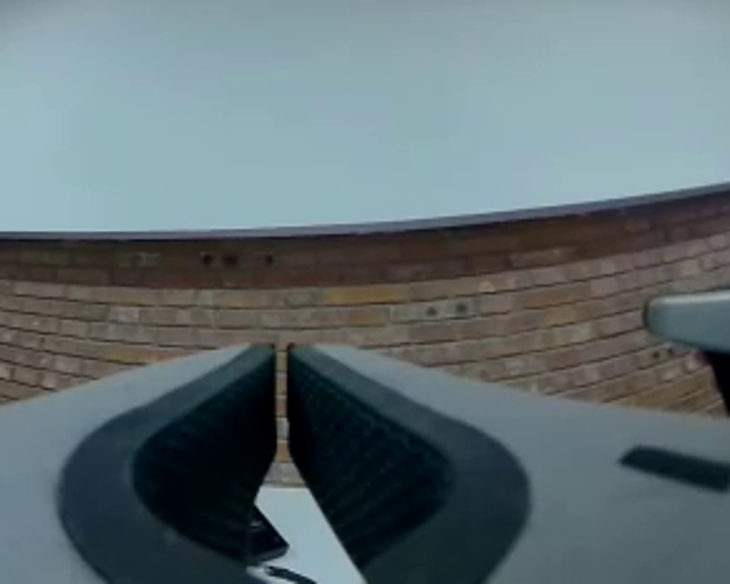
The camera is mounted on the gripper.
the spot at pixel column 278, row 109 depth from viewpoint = 1.008 m
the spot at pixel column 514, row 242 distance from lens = 1.136 m
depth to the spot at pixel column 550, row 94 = 1.061 m
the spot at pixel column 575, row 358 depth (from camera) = 1.100 m
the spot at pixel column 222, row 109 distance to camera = 0.999 m
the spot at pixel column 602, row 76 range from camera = 1.085 m
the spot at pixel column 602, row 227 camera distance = 1.157 m
